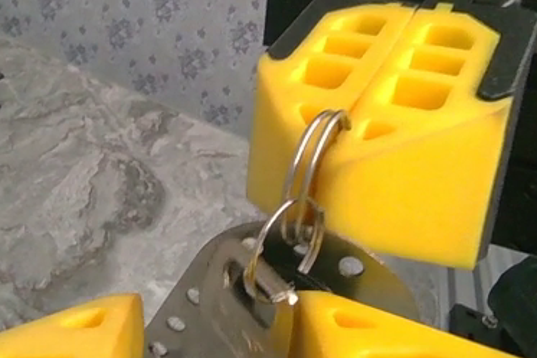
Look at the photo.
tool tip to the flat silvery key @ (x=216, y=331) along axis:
0.007 m.
